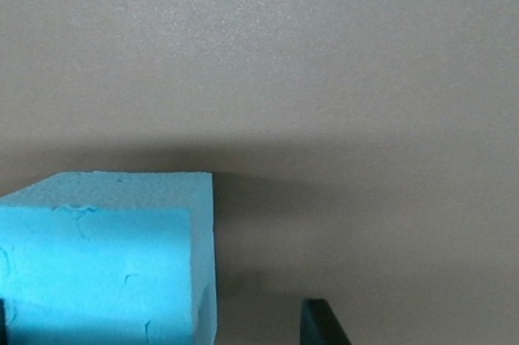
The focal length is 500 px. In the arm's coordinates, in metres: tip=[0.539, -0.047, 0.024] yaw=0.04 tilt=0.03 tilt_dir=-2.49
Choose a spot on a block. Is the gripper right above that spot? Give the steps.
Block: at (101, 291)
Where the gripper would land: (155, 309)
Offset right in the image ~ -0.011 m
Offset up in the image ~ 0.021 m
Image right, in the arm's axes = (cos(yaw), sin(yaw)) = (cos(0.04), sin(0.04)) = (0.999, 0.040)
Image up, in the arm's axes = (-sin(yaw), cos(yaw)) = (-0.040, 0.999)
Move = offset right * image right + offset up * image up = -0.011 * (0.999, 0.040) + 0.021 * (-0.040, 0.999) = (-0.012, 0.021) m
Goal = tip + move = (0.539, -0.047) + (-0.012, 0.021) = (0.527, -0.026) m
Length of the move = sqrt((-0.012)**2 + 0.021**2) = 0.024 m
Lined up (within 0.02 m)? 0.024 >= 0.02, so no
